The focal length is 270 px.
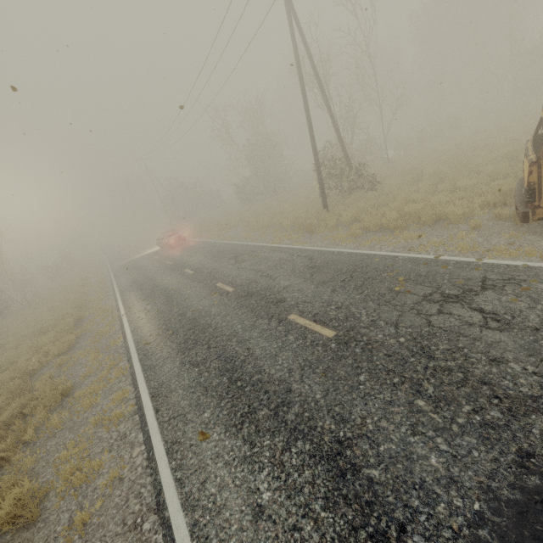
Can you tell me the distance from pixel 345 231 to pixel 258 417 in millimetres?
9067

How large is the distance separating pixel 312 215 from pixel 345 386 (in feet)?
40.9

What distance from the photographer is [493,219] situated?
7848mm

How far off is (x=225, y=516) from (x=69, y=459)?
4.21 meters

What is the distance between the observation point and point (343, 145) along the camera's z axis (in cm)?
1581

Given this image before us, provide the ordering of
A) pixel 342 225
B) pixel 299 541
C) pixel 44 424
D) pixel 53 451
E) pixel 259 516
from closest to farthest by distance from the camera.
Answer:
pixel 299 541
pixel 259 516
pixel 53 451
pixel 44 424
pixel 342 225

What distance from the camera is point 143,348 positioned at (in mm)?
8383

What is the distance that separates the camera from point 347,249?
940 cm

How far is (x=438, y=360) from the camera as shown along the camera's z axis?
13.3ft

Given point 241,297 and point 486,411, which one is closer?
point 486,411

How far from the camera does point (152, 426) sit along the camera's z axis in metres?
5.23

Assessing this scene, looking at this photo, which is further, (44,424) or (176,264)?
(176,264)

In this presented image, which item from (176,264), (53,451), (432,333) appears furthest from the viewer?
(176,264)

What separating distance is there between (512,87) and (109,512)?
3391 centimetres

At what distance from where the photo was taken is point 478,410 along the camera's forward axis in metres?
3.23

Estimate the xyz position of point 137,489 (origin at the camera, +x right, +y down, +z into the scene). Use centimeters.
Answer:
(-210, 344, 427)

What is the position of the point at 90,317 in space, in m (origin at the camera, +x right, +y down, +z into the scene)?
(-9.74, 2.49, 14.60)

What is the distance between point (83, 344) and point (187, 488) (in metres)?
9.87

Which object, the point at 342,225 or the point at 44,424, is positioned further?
the point at 342,225

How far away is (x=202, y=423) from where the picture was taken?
187 inches

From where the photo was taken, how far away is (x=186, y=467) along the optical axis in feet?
13.5

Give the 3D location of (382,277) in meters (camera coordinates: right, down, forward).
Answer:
(2.78, 0.14, 6.82)
